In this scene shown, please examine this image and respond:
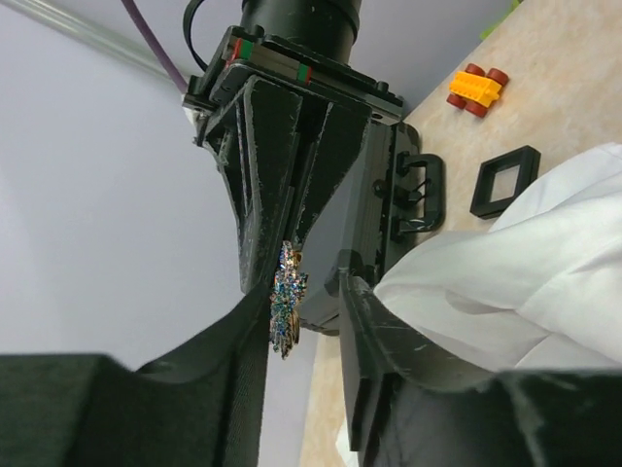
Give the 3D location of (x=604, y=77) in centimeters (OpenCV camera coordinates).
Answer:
(29.5, -15.6, 41.7)

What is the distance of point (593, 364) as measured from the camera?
22.1 centimetres

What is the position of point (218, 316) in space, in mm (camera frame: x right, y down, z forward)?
(-161, 143, 725)

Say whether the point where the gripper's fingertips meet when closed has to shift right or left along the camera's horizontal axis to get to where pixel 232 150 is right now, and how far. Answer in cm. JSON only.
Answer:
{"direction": "left", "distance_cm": 3.9}

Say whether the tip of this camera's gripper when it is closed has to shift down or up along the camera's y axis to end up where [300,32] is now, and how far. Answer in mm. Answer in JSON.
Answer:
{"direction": "up", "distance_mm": 107}

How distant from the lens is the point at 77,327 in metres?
0.620

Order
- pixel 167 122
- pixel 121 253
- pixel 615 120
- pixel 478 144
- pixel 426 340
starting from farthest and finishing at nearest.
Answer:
pixel 167 122 → pixel 121 253 → pixel 478 144 → pixel 615 120 → pixel 426 340

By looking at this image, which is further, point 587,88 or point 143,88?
point 143,88

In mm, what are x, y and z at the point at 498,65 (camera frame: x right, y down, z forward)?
(266, -239, 594)

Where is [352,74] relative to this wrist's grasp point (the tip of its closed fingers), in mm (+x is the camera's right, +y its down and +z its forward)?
(17, -84, 20)

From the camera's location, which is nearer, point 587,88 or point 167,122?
point 587,88

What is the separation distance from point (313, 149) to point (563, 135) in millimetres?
388

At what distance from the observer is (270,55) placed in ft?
0.513

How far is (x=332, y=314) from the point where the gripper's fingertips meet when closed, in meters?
0.482

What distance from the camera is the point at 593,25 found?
45.8cm

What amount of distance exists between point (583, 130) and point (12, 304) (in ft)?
2.463

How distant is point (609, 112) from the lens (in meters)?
0.397

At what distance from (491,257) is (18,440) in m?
0.232

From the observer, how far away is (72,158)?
0.723 metres

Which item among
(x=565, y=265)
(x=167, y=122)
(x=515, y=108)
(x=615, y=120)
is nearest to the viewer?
(x=565, y=265)

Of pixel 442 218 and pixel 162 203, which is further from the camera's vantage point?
pixel 162 203

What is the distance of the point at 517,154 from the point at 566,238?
0.927 feet

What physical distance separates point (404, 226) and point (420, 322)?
0.339 meters

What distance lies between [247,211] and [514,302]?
0.153 metres

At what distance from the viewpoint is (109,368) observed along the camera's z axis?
0.133 feet

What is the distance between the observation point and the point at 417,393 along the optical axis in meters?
0.062

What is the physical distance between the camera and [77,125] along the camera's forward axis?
752mm
